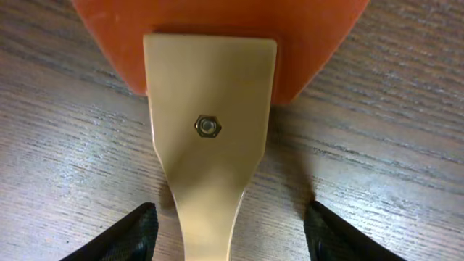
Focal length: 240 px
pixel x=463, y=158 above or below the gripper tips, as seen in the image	above
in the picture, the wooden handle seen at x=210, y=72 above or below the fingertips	above
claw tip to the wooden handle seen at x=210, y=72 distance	6.0 cm
